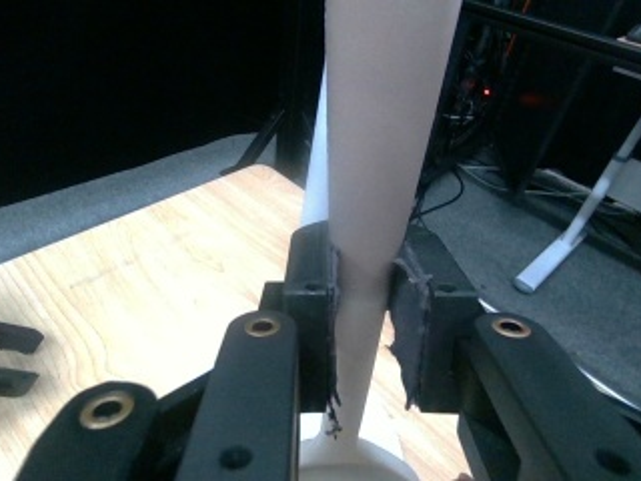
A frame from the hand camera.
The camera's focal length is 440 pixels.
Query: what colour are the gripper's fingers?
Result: black
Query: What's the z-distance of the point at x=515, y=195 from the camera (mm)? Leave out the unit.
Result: 1811
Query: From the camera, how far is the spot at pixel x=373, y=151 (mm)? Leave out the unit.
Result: 73
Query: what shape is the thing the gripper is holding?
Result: long and roughly cylindrical
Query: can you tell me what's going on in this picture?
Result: a robot gripper is closed around a tall pale post above a light wooden table, with a carpeted floor and some cables in the background.
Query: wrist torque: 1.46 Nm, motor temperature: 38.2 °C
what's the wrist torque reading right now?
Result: the wrist torque is 1.46 Nm.
